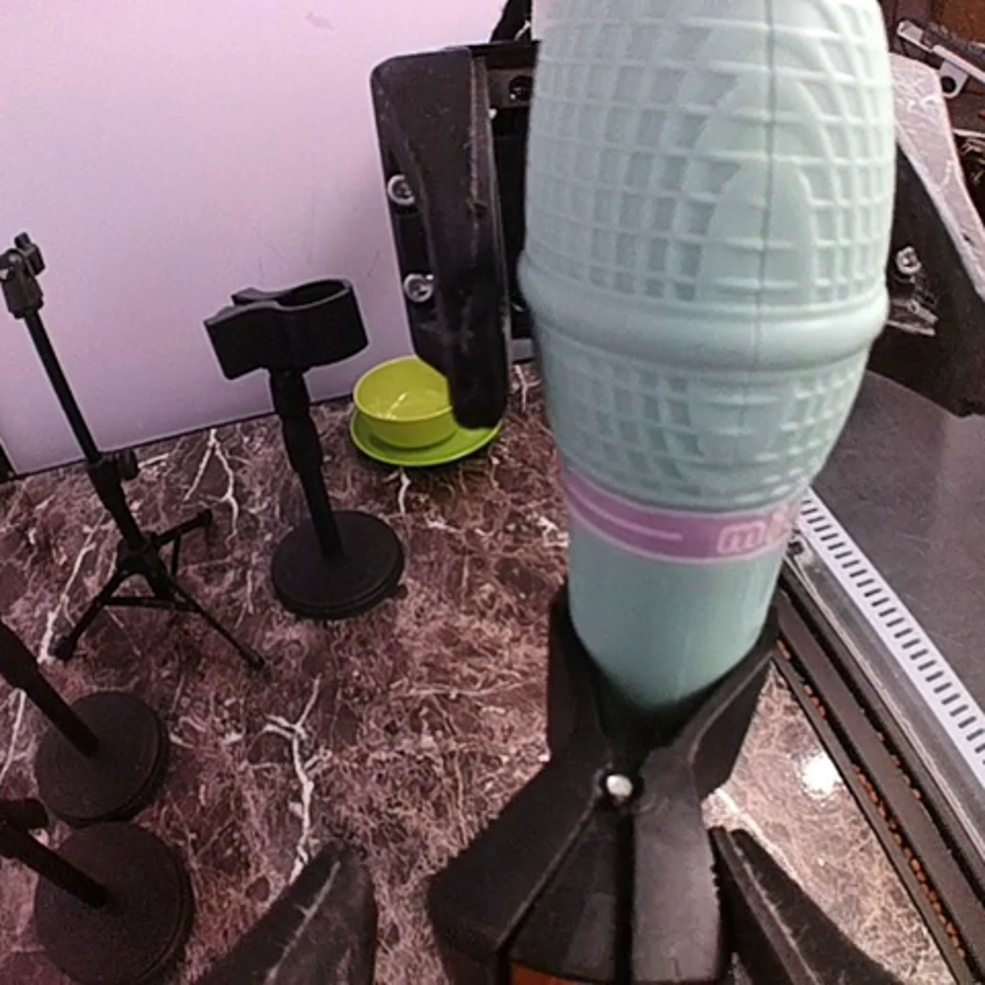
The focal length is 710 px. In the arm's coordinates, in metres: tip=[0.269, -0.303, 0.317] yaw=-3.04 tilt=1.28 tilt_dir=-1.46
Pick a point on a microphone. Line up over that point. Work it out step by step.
Microphone: pixel (704, 349)
Spot straight below the gripper: (539, 869)
Error right in the picture ≈ 0.021 m
Error up in the picture ≈ 0.032 m
Picture right, in the arm's axes = (cos(yaw), sin(yaw)) = (cos(-3.04), sin(-3.04)) = (-0.995, -0.101)
Picture up, in the arm's axes = (-sin(yaw), cos(yaw)) = (0.101, -0.995)
Move = error right · picture right + error up · picture up = 0.021 · (-0.995, -0.101) + 0.032 · (0.101, -0.995) = (-0.018, -0.034) m
New position = tip + move = (0.269, -0.303) + (-0.018, -0.034) = (0.251, -0.337) m
Distance to move = √((-0.018)² + (-0.034)²) = 0.038 m
Already lined up (within 0.02 m)? 0.038 ≥ 0.02, so no
